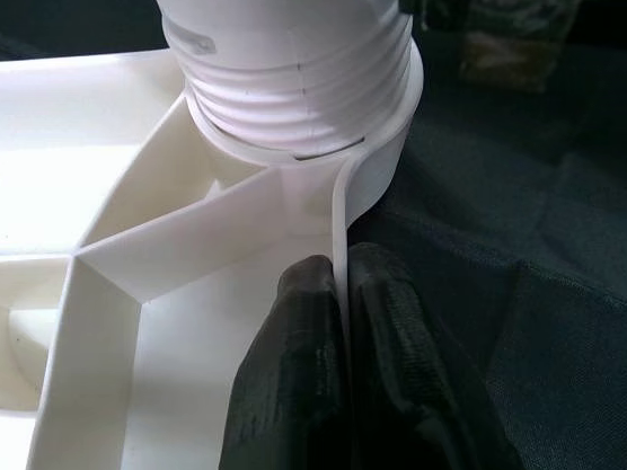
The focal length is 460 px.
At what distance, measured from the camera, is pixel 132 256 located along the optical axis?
114 millimetres

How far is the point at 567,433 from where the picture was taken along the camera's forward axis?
101mm

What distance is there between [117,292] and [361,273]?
2.69 inches

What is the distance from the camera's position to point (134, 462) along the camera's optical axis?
0.380 ft

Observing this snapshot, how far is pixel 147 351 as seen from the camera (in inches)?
5.09

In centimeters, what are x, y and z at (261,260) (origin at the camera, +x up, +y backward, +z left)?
(-0.7, -12.6, 1.4)

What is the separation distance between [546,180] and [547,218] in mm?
14

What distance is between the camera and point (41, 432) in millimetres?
93

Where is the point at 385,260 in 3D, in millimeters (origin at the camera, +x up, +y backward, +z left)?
(-5, -81, -12)

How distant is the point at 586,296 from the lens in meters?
0.117

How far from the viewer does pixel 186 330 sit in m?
0.130

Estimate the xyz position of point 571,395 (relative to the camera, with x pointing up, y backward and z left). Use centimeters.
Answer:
(-3.6, -10.5, -5.8)

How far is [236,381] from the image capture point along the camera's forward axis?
65mm

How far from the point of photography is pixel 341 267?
0.078 metres

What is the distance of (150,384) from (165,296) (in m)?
0.025
